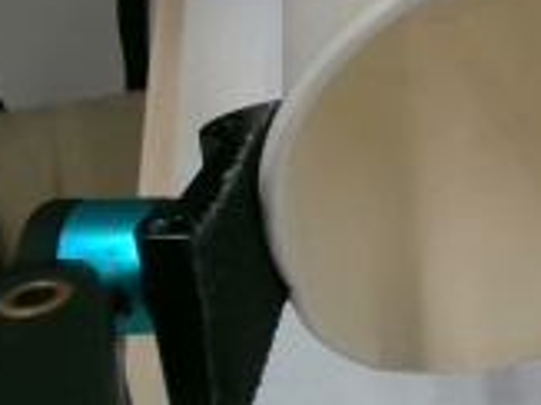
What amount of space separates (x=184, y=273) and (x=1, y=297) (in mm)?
17

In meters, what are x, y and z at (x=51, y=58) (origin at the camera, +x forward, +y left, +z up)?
(1.286, 0.345, 0.237)

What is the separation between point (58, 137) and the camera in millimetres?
429

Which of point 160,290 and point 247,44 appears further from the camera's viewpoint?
point 247,44

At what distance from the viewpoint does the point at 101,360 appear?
0.07m

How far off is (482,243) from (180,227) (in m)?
0.05

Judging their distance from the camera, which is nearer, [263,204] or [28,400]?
[28,400]

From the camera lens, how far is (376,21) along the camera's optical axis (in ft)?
0.23

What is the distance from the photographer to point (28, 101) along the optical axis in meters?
1.24

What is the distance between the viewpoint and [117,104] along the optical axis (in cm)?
44.9

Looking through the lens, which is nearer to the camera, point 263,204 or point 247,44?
point 263,204

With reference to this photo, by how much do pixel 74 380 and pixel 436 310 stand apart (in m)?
0.06

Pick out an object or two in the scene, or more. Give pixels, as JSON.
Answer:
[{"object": "cup", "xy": [519, 127]}]

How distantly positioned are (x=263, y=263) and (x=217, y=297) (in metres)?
0.01

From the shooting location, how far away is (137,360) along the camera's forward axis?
239 mm

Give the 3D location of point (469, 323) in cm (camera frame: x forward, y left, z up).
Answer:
(10.4, -2.9, -1.8)

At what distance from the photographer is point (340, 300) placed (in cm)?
9.8

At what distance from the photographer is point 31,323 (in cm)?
7.2
